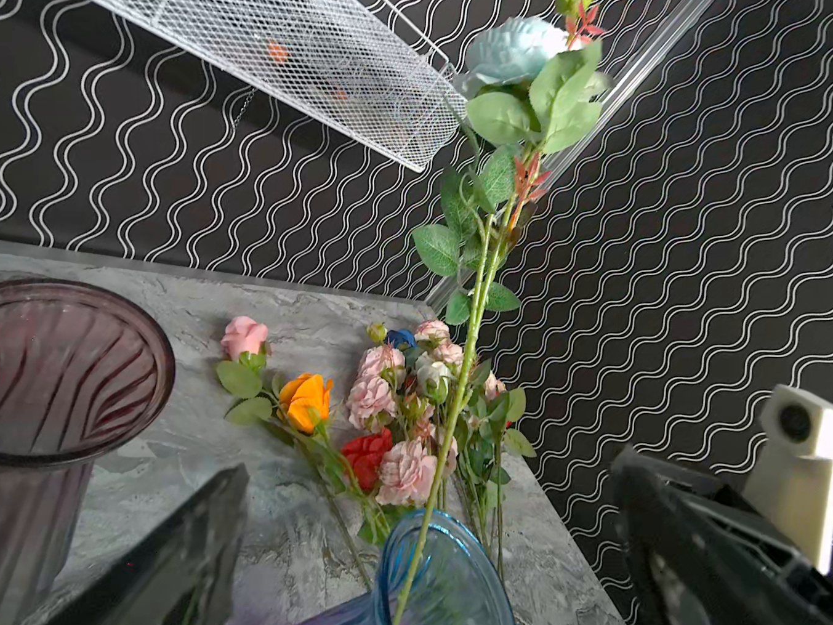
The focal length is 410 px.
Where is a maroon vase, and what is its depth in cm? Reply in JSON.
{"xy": [33, 374], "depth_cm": 21.2}
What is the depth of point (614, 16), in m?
0.744
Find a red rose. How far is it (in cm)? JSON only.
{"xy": [366, 451], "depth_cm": 51.3}
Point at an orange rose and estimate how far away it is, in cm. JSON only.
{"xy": [304, 395], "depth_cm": 50.3}
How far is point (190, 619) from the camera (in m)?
0.074
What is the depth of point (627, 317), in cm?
79.2
